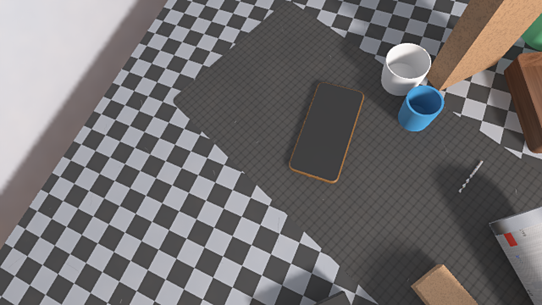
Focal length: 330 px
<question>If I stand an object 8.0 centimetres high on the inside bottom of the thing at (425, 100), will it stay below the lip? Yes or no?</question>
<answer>no</answer>
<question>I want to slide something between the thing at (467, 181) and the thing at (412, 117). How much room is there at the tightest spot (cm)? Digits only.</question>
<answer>8.3</answer>
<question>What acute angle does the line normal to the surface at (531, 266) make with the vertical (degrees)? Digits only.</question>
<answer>59</answer>
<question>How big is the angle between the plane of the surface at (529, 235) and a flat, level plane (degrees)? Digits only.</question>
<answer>32</answer>
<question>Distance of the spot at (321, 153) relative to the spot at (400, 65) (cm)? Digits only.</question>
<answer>19.2</answer>
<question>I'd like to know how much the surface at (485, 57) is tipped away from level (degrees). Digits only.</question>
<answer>90</answer>
